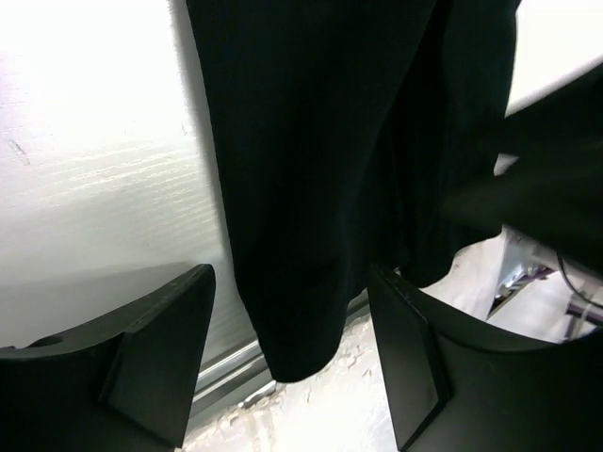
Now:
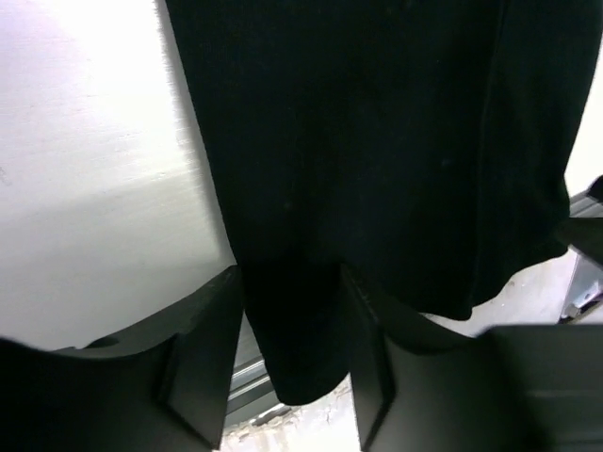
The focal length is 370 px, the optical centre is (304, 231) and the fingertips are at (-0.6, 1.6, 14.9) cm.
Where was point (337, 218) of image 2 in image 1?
[321, 202]
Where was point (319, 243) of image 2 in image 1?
[307, 224]
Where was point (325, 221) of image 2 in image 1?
[312, 204]
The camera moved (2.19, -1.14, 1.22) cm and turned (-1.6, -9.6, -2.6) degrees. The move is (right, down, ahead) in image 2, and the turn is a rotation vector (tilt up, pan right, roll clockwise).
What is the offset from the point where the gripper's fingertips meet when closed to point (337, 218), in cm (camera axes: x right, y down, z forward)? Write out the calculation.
In image 1: (321, 202)
Lens distortion: small
Corrected for the turn = (321, 202) rotated by (1.6, 9.6, 2.6) degrees = (386, 193)
Shift in x = 386 − 337 = 49 px
Pixels from centre = 386 − 304 = 82 px
Depth = (focal length × move right − pixels from centre × move ahead) / shift = (370 × 2.19 − 82 × 1.22) / 49 = (810.3 − 100.04) / 49 = 710.26 / 49 = 14.5 cm
Right of the camera = (x − centre x) × depth / focal length = (337 − 304) × 14.5 / 370 = 1.3 cm
Down from the camera = (y − centre y) × depth / focal length = (218 − 231) × 14.5 / 370 = -0.5 cm
From the fingertips = (right, down, depth) − fingertips = (1.3, -0.5, 14.5) − (-0.6, 1.6, 14.9) = (1.9, -2.1, -0.4) cm
Between the fingers? maybe
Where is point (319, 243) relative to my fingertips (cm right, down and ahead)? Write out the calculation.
In image 1: (307, 224)
Lens distortion: small
Corrected for the turn = (307, 224) rotated by (1.6, 9.6, 2.6) degrees = (370, 215)
Shift in x = 370 − 319 = 51 px
Pixels from centre = 370 − 304 = 66 px
Depth = (focal length × move right − pixels from centre × move ahead) / shift = (370 × 2.19 − 66 × 1.22) / 51 = (810.3 − 80.52) / 51 = 729.78 / 51 = 14.3 cm
Right of the camera = (x − centre x) × depth / focal length = (319 − 304) × 14.3 / 370 = 0.6 cm
Down from the camera = (y − centre y) × depth / focal length = (243 − 231) × 14.3 / 370 = 0.5 cm
From the fingertips = (right, down, depth) − fingertips = (0.6, 0.5, 14.3) − (-0.6, 1.6, 14.9) = (1.2, -1.1, -0.6) cm
Between the fingers? maybe
